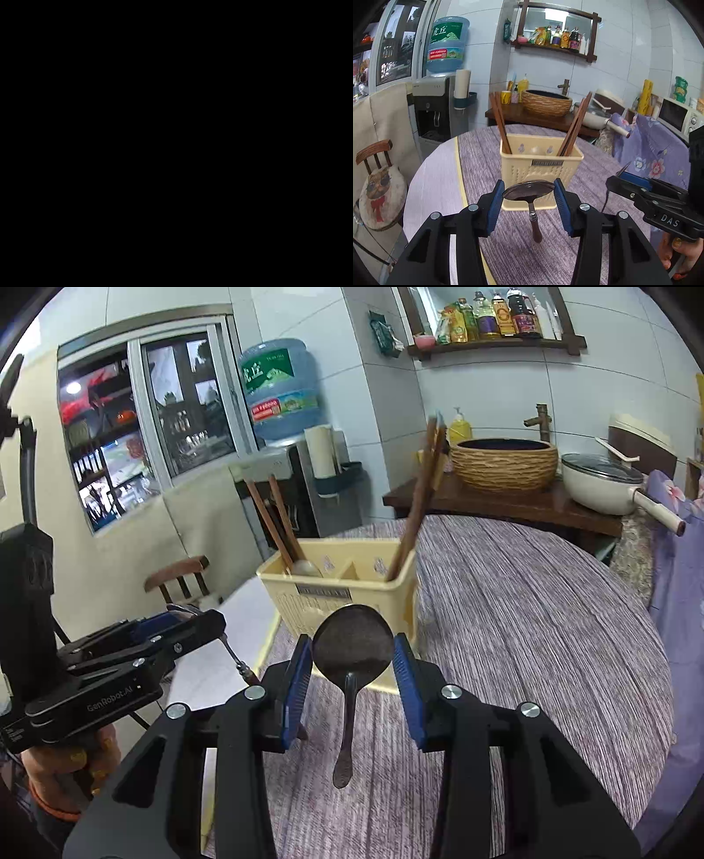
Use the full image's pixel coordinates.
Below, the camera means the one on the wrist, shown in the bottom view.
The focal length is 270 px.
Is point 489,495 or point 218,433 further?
point 218,433

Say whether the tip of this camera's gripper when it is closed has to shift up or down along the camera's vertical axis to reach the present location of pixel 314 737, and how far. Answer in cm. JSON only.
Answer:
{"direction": "down", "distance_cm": 13.9}

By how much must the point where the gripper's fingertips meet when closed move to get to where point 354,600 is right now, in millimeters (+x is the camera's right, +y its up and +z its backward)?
(1, 14, -84)

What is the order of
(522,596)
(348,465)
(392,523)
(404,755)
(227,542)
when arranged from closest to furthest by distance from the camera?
(404,755)
(522,596)
(392,523)
(348,465)
(227,542)

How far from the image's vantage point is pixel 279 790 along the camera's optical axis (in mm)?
194

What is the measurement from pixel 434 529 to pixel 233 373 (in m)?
1.055

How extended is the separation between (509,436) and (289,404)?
86.5 cm

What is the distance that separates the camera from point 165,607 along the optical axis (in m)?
0.832

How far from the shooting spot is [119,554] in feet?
2.198

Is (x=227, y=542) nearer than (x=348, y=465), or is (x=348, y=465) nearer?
(x=348, y=465)

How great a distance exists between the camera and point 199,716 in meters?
0.062

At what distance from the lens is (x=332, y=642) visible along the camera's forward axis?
0.120 m

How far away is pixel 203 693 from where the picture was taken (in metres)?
0.320

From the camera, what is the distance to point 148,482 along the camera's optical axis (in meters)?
0.788

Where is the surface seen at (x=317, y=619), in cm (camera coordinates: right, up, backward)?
(-3.1, -4.4, -24.9)

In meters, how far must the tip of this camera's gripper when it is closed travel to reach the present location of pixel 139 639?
0.155

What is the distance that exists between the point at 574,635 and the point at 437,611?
20.6 cm

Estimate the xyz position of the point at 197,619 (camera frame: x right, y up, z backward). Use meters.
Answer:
(-0.091, -0.028, -0.140)

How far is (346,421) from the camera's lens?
0.890 m

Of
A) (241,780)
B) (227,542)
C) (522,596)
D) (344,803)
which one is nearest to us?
(241,780)

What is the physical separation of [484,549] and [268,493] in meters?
0.771

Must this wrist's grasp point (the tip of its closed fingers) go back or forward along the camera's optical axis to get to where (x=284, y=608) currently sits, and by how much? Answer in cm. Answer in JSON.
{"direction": "forward", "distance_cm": 13.3}

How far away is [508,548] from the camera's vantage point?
461mm

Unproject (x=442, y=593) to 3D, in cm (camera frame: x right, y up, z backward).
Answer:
(14.1, -3.3, -40.4)

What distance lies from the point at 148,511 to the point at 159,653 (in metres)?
0.920

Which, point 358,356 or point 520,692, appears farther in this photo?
point 358,356

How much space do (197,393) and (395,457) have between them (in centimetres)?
88.7
